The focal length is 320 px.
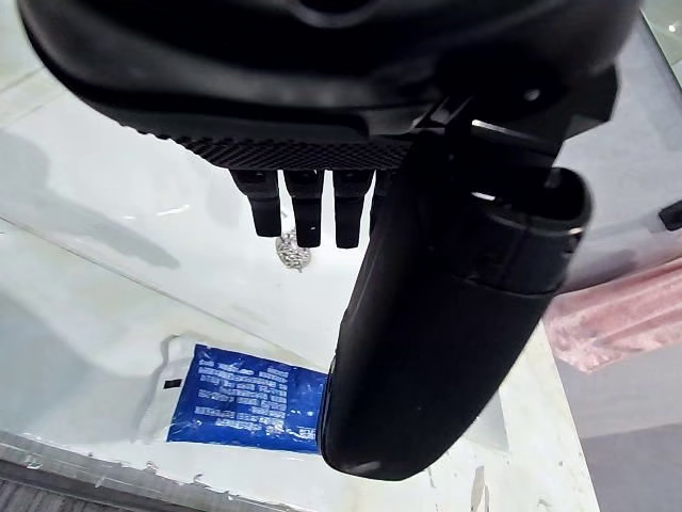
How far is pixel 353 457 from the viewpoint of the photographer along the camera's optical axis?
0.081 metres

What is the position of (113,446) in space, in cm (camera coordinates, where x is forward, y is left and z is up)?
(15.2, 11.5, -8.4)

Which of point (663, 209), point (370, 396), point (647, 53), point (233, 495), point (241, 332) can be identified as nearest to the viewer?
point (370, 396)

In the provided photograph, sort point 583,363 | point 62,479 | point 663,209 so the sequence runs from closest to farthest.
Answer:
1. point 62,479
2. point 663,209
3. point 583,363

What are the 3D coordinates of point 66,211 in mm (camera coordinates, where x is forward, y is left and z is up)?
(196, 177, 36)

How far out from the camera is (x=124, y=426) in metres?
0.158

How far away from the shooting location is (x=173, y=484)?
0.530 feet

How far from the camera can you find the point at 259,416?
188 millimetres

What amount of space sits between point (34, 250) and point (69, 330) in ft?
0.163

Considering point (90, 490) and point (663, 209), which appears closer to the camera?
point (90, 490)

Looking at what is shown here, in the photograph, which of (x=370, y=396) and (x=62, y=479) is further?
(x=62, y=479)

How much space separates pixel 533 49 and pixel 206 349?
20.6 cm

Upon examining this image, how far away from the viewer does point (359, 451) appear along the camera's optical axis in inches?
3.13

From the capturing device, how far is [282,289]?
416mm

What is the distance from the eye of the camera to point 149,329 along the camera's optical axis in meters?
0.186

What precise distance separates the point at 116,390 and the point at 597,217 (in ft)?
2.294

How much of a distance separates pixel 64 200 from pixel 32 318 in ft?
0.270

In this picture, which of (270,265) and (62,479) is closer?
(62,479)

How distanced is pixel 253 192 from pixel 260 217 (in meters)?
0.020

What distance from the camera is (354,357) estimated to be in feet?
0.225

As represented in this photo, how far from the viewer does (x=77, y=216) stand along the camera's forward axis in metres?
0.200

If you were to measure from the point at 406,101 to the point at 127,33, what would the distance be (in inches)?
1.54

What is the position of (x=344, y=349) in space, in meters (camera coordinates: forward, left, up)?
(0.073, 0.003, -0.018)
